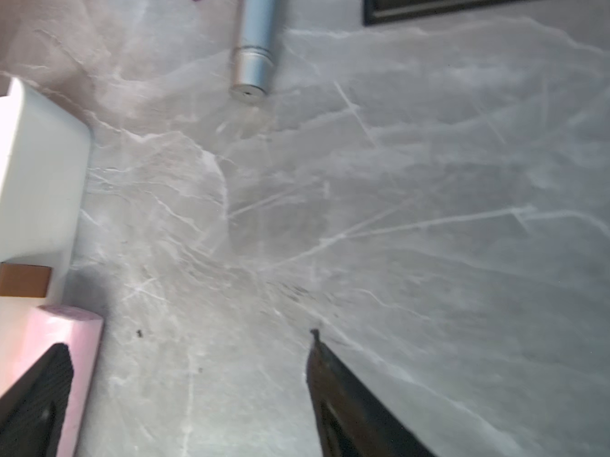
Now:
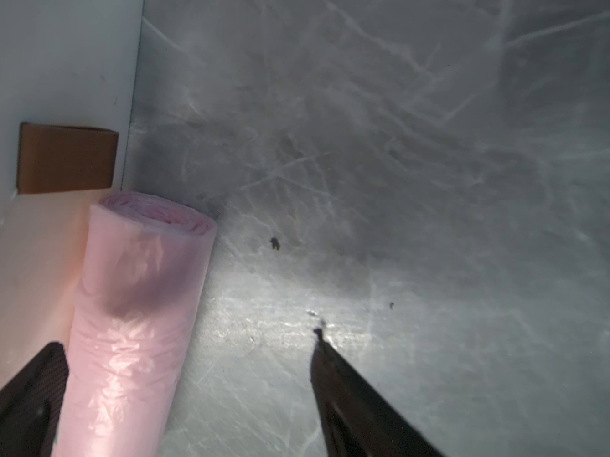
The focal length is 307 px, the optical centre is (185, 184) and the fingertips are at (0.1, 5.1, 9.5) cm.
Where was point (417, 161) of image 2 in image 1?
[201, 276]
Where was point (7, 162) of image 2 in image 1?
out of view
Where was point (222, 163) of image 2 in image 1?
[114, 285]
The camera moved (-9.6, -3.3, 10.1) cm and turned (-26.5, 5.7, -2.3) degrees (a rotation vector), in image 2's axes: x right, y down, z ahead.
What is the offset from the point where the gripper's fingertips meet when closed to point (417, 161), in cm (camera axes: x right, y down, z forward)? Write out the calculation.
In image 1: (201, 276)
Lens distortion: small
With the camera's turn undone = (201, 276) rotated by (26.5, -5.7, 2.3) degrees = (169, 131)
Disparity in x = 169 − 417 = -248 px
Pixels from centre = 169 − 185 = -16 px
Depth = (focal length × move right − pixels from centre × move ahead) / disparity = (307 × (-9.6) − (-16) × 10.1) / (-248) = (-2947.2 − (-161.6)) / (-248) = -2785.6 / (-248) = 11.2 cm
Right of the camera = (x − centre x) × depth / focal length = (417 − 185) × 11.2 / 307 = 8.5 cm
Down from the camera = (y − centre y) × depth / focal length = (161 − 184) × 11.2 / 307 = -0.8 cm
Offset = (right, down, depth) − fingertips = (8.5, -0.8, 11.2) − (0.1, 5.1, 9.5) = (8.4, -5.9, 1.7) cm
If I closed now, would that point be between the fingertips? no
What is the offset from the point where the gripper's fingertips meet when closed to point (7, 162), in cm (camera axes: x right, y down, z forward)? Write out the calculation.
In image 1: out of view, so can't triangulate
Estimated depth ≈ 8.7 cm
Right of the camera = (x − centre x) × depth / focal length = (7 − 185) × 8.7 / 307 = -5.0 cm
Down from the camera = (y − centre y) × depth / focal length = (162 − 184) × 8.7 / 307 = -0.6 cm
Offset = (right, down, depth) − fingertips = (-5.0, -0.6, 8.7) − (0.1, 5.1, 9.5) = (-5.1, -5.7, -0.8) cm
If I closed now, would that point be between the fingertips? no
